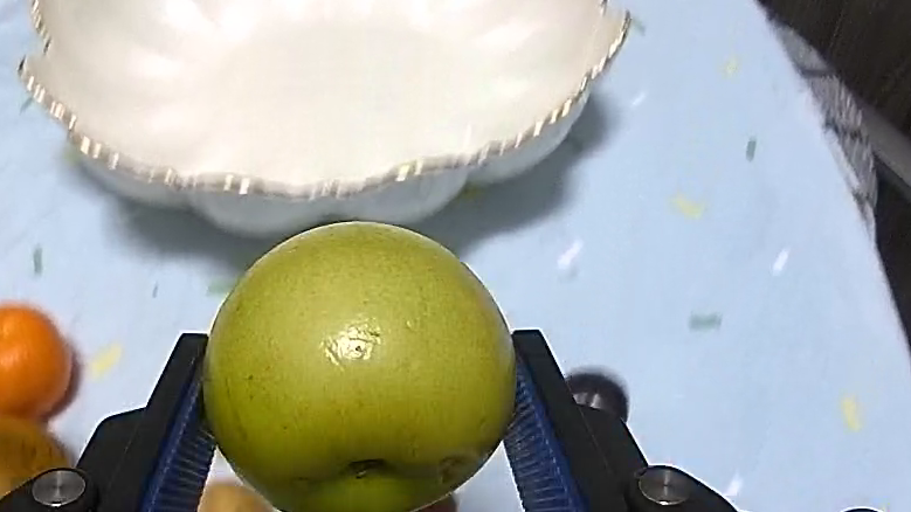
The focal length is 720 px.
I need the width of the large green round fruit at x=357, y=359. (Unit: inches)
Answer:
1.7
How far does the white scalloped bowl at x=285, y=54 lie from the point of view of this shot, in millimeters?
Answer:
389
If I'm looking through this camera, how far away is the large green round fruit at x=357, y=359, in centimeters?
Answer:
9.1
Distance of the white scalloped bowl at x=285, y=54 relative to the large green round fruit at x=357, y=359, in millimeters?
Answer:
312
